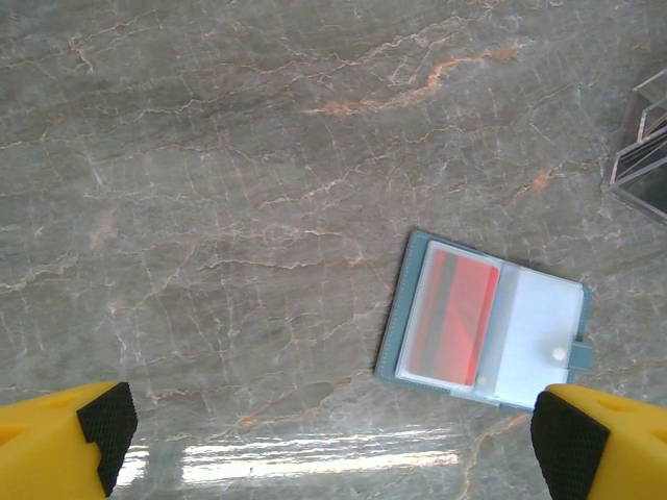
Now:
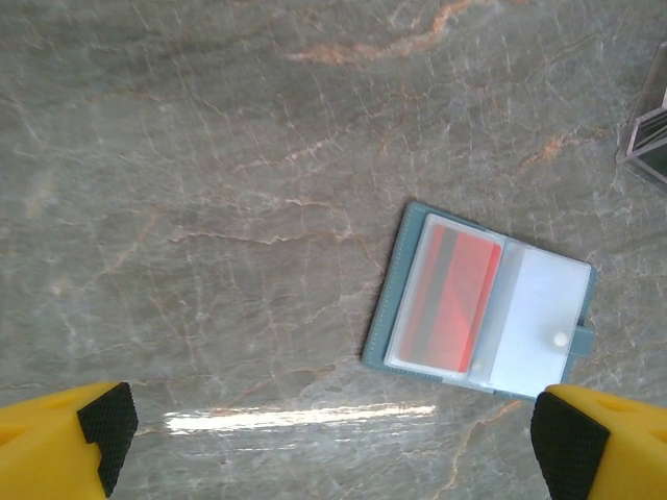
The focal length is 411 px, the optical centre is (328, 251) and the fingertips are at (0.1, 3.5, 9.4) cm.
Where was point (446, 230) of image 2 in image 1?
[447, 255]
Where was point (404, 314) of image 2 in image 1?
[412, 331]
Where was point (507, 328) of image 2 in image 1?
[507, 343]
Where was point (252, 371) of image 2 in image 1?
[277, 382]
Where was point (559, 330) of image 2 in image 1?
[557, 345]
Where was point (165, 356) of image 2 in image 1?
[201, 368]
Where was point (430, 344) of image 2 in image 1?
[437, 359]
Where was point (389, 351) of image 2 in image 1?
[399, 365]
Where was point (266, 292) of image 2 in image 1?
[288, 311]
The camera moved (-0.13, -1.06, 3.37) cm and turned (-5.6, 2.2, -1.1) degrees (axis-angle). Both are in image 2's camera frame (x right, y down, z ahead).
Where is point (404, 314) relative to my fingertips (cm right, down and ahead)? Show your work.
In image 1: (412, 331)
Lens distortion: small
With the camera's turn undone = (412, 331) rotated by (5.6, -2.2, 1.1) degrees = (393, 291)
Parallax in y = 291 − 314 = -23 px
Pixels from centre = 291 − 251 = 40 px
Depth = (focal length × move down − pixels from centre × move ahead) ÷ parallax = (411 × (-1.06) − 40 × 3.37) ÷ (-23) = (-435.66 − 134.8) ÷ (-23) = -570.46 ÷ (-23) = 24.8 cm
Right of the camera = (x − centre x) × depth ÷ focal length = (404 − 328) × 24.8 ÷ 411 = 4.6 cm
Down from the camera = (y − centre y) × depth ÷ focal length = (314 − 251) × 24.8 ÷ 411 = 3.8 cm
From the fingertips = (right, down, depth) − fingertips = (4.6, 3.8, 24.8) − (0.1, 3.5, 9.4) = (4.5, 0.3, 15.4) cm
Between the fingers? no
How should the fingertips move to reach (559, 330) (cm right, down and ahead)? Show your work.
In image 1: (557, 345)
Lens distortion: small
With the camera's turn undone = (557, 345) rotated by (5.6, -2.2, 1.1) degrees = (532, 306)
Parallax in x = 532 − 559 = -27 px
Pixels from centre = 532 − 328 = 204 px
Depth = (focal length × move right − pixels from centre × move ahead) ÷ parallax = (411 × (-0.13) − 204 × 3.37) ÷ (-27) = (-53.43 − 687.48) ÷ (-27) = -740.91 ÷ (-27) = 27.4 cm
Right of the camera ≈ 15.5 cm
Down from the camera ≈ 5.4 cm
From the fingertips = (right, down, depth) − fingertips = (15.5, 5.4, 27.4) − (0.1, 3.5, 9.4) = (15.4, 1.9, 18.0) cm
Between the fingers? no
